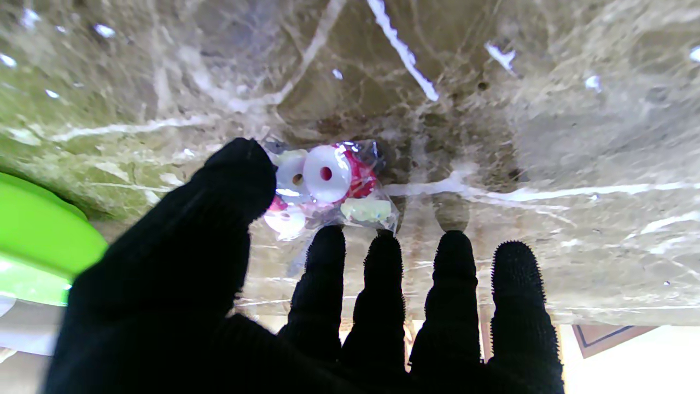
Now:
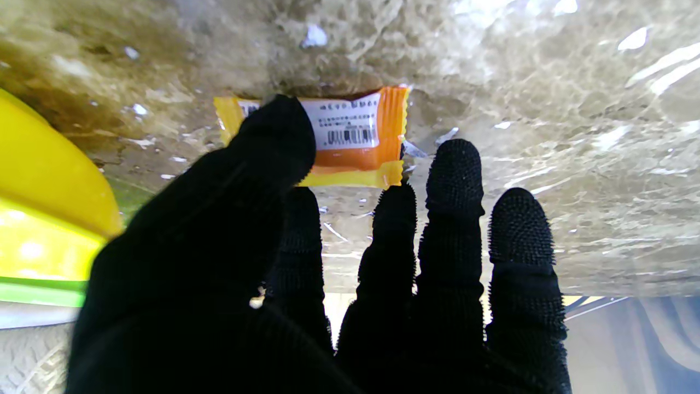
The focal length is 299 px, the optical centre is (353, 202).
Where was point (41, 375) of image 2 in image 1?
out of view
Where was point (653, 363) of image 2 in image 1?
out of view
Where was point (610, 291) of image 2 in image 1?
out of view
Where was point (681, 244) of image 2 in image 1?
out of view
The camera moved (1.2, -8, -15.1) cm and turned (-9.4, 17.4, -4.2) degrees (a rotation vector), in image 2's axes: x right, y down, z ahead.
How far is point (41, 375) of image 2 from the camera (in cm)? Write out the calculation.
In image 1: out of view, so can't triangulate
Depth ≈ 45.2 cm
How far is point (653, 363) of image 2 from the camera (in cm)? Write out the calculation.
In image 1: out of view, so can't triangulate
Depth ≈ 48.3 cm
